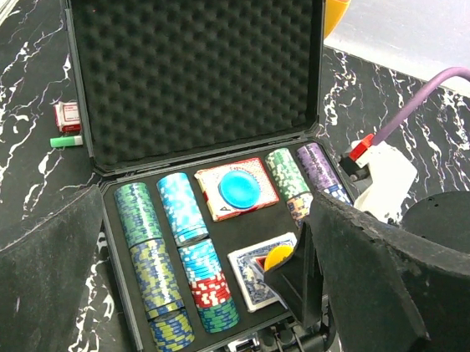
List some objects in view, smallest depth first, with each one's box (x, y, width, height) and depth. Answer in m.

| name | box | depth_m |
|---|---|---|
| poker chip | [149, 309, 46, 43] | 0.348 |
| poker chip | [146, 299, 38, 20] | 0.355 |
| poker chip | [130, 238, 51, 74] | 0.366 |
| poker chip | [197, 298, 42, 36] | 0.367 |
| poker chip | [115, 182, 47, 65] | 0.392 |
| poker chip | [157, 172, 50, 75] | 0.402 |
| blue round button | [219, 171, 41, 38] | 0.441 |
| red small box | [195, 157, 84, 65] | 0.446 |
| poker chip | [265, 148, 45, 52] | 0.471 |
| green marker | [50, 135, 33, 13] | 0.481 |
| red small box | [54, 102, 27, 31] | 0.485 |

